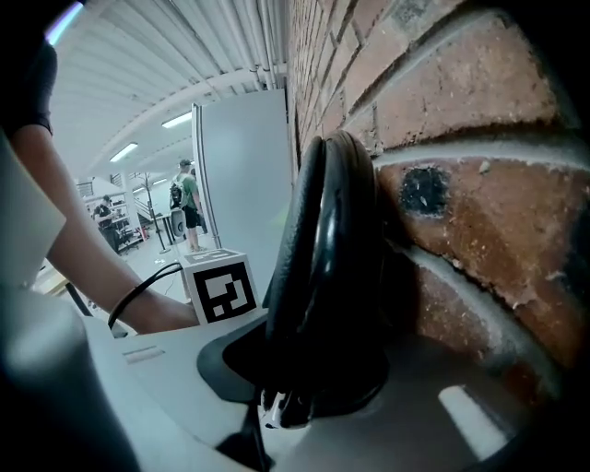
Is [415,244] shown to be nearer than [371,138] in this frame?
Yes

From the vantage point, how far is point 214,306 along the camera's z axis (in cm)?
10.1

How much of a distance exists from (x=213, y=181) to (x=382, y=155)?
0.80 metres

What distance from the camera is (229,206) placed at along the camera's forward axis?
2.327 ft

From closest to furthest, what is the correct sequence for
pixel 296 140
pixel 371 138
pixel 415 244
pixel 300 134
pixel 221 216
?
pixel 415 244
pixel 371 138
pixel 300 134
pixel 296 140
pixel 221 216

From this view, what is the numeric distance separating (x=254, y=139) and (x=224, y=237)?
55.9 centimetres

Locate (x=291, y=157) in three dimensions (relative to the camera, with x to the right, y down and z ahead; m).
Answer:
(-0.013, -0.415, 0.638)

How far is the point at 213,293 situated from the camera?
0.10 metres

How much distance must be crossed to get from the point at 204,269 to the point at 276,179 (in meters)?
0.66

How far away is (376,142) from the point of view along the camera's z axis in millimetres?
88

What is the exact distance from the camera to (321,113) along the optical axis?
0.693 ft

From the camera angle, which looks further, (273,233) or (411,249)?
(273,233)

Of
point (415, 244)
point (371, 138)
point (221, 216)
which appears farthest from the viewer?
point (221, 216)

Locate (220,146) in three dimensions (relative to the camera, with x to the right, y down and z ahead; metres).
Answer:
(-0.382, -0.488, 0.594)

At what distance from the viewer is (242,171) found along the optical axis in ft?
2.12

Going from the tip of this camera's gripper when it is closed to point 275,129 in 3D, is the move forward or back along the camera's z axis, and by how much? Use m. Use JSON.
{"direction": "forward", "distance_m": 0.473}

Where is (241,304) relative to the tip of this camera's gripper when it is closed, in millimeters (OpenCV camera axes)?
(-42, 7, 13)

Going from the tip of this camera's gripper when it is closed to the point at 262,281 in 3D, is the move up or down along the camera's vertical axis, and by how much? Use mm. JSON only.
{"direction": "down", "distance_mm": 220}

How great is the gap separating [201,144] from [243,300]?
33.86 inches

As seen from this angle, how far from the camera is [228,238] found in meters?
0.77

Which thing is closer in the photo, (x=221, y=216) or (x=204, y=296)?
(x=204, y=296)

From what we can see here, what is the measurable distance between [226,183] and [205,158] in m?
0.19

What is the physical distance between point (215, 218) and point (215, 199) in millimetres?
110

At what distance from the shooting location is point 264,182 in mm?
671

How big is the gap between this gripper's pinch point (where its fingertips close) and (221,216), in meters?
0.76

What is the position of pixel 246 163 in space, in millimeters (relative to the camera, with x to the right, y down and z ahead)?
(-242, -388, 634)

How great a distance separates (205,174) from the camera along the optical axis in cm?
64.0
